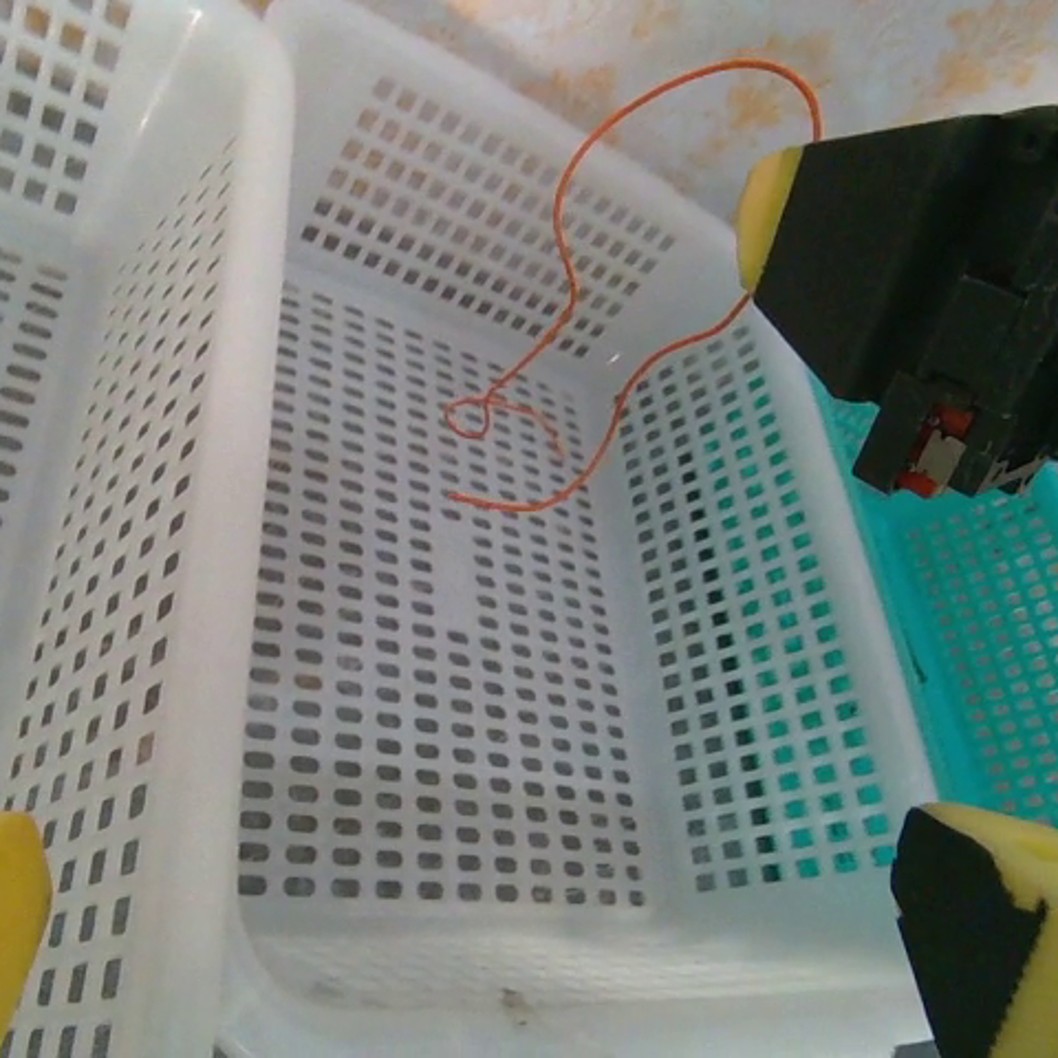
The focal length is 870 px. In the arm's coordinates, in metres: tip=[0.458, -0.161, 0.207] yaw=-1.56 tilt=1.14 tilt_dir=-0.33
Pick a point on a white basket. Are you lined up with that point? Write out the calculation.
White basket: pixel (20, 197)
Where the gripper would land if lowered vertically: (198, 942)
Error right in the picture ≈ -0.076 m
Error up in the picture ≈ 0.244 m
Picture right, in the arm's axes = (cos(yaw), sin(yaw)) = (cos(-1.56), sin(-1.56)) = (0.011, -1.000)
Picture up, in the arm's axes = (-sin(yaw), cos(yaw)) = (1.000, 0.011)
Move = error right * picture right + error up * picture up = -0.076 * (0.011, -1.000) + 0.244 * (1.000, 0.011) = (0.243, 0.079) m
Target = tip + move = (0.458, -0.161) + (0.243, 0.079) = (0.701, -0.082) m
Length of the move = sqrt(0.243^2 + 0.079^2) = 0.256 m
Lined up (within 0.02 m)? 0.256 >= 0.02, so no
